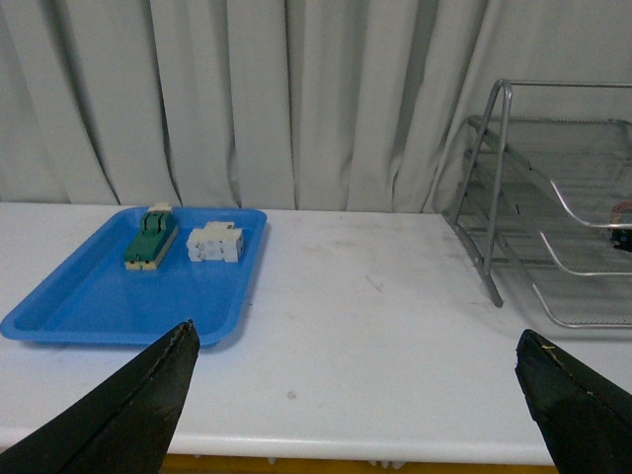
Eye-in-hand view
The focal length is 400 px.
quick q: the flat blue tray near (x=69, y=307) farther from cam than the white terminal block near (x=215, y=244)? no
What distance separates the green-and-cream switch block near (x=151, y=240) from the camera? about 60.5 centimeters
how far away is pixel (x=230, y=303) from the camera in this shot about 47.7 centimeters
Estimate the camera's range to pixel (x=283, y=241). about 66.3 centimeters
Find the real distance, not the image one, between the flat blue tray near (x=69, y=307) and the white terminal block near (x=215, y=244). about 20.7 centimeters
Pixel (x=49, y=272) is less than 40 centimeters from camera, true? no
